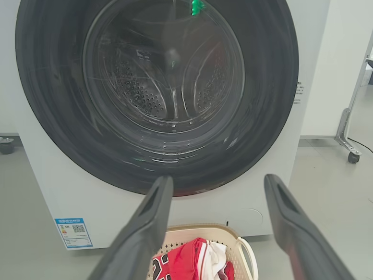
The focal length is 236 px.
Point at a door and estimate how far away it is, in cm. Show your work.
Location: (51, 92)
Edges: (22, 84), (295, 84)
Size in the image = 295 − 22 = 273 px
Real size ≈ 42.4 cm
Distance from the camera = focal length × real size / size in the image = 236 × 42.4 / 273 = 36.7 cm
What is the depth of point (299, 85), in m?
0.432
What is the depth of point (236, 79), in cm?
42.4
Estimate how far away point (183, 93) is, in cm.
46.3
